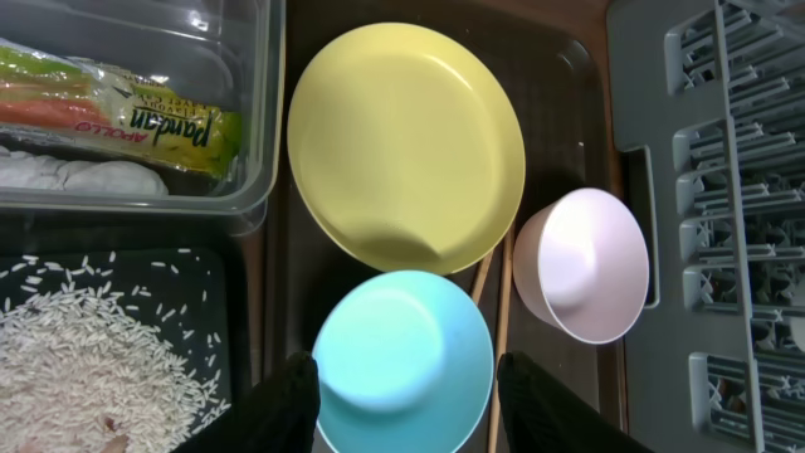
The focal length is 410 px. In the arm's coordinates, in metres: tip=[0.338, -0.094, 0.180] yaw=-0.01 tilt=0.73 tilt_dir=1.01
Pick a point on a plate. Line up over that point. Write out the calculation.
Plate: at (406, 151)
Where the gripper would land: (281, 316)
Gap right in the picture ≈ 0.084 m
Gap up in the picture ≈ 0.120 m
Picture right, in the arm's axes = (cos(yaw), sin(yaw)) = (cos(-0.01), sin(-0.01)) = (1.000, -0.010)
Picture up, in the arm's axes = (-sin(yaw), cos(yaw)) = (0.010, 1.000)
Move = gap right × picture right + gap up × picture up = 0.084 × (1.000, -0.010) + 0.120 × (0.010, 1.000) = (0.085, 0.119) m
Goal = tip + move = (0.338, -0.094) + (0.085, 0.119) = (0.423, 0.025) m
Distance to move = √(0.085² + 0.119²) = 0.146 m
Lined up before moving (within 0.02 m)? 0.146 ≥ 0.02, so no
